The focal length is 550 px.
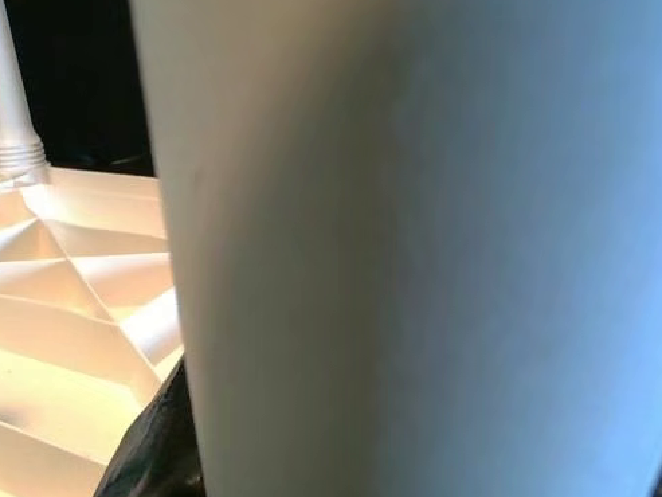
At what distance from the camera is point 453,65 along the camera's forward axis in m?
0.041

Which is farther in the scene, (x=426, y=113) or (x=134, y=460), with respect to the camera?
(x=134, y=460)

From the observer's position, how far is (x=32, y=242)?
1.283 feet

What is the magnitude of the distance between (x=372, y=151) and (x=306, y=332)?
18 millimetres

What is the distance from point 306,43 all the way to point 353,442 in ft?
0.121

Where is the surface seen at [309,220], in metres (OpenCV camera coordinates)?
(-0.002, -0.002, 0.047)

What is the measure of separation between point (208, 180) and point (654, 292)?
0.041m

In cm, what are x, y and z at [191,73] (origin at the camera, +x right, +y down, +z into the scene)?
(-1.2, -1.5, 4.7)

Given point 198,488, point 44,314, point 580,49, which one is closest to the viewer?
point 580,49

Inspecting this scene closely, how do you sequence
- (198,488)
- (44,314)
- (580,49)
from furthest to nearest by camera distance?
1. (44,314)
2. (198,488)
3. (580,49)

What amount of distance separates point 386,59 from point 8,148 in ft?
1.768

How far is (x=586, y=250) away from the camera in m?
0.045

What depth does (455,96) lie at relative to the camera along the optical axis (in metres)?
0.042

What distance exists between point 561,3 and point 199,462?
5.7 centimetres

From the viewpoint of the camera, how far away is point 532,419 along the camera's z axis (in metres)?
0.051

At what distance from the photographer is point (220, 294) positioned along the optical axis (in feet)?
0.172

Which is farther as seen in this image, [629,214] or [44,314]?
[44,314]

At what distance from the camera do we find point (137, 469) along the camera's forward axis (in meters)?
0.061

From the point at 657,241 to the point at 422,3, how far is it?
27 millimetres

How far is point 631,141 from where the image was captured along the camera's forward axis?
0.042 metres

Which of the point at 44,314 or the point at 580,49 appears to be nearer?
the point at 580,49

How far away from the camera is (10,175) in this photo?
1.595ft

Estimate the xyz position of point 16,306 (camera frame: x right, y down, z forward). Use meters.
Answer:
(-0.161, 0.030, 0.273)
